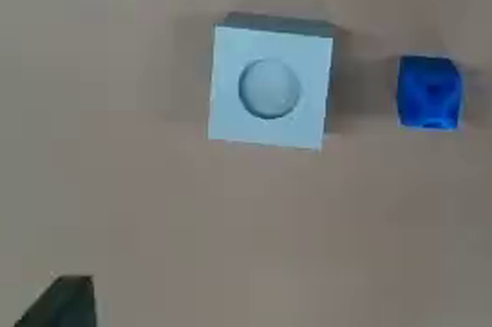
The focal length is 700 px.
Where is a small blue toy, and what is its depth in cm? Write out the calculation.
Pixel: (429, 94)
Edges: (397, 93), (462, 93)
Size in pixels = 462 - 397 = 65 px
Physical size ≈ 5.1 cm
Depth = focal length * physical size / size in pixels = 700 * 5.1 / 65 = 54.9 cm
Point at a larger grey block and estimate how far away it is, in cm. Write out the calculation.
Pixel: (272, 84)
Edges: (212, 76), (327, 85)
Size in pixels = sqrt((327 - 212)^2 + (85 - 76)^2) = 115 px
Physical size ≈ 8.9 cm
Depth = focal length * physical size / size in pixels = 700 * 8.9 / 115 = 54.2 cm
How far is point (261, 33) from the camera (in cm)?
53.5
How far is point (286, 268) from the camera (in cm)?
65.9
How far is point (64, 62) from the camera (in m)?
0.615
